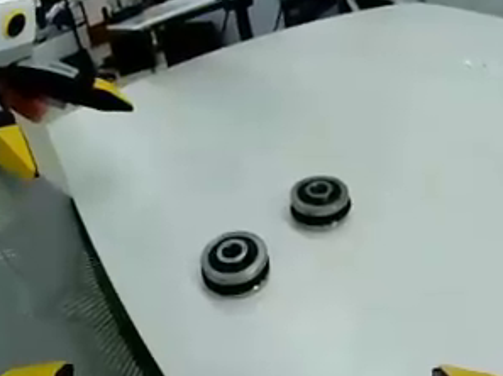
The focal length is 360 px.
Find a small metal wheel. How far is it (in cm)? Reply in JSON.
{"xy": [236, 268], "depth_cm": 20.8}
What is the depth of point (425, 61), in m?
0.488
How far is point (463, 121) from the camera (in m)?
0.330
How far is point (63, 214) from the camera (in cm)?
30.8
